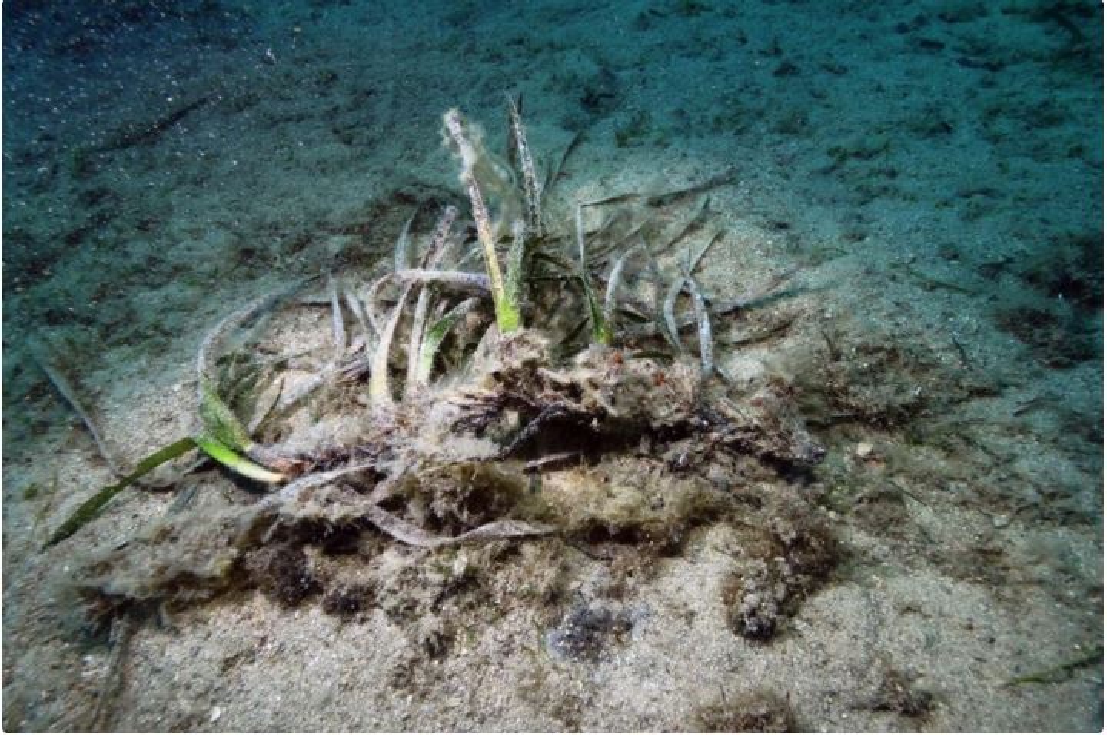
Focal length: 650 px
the seagrass clump span:
42.0 cm
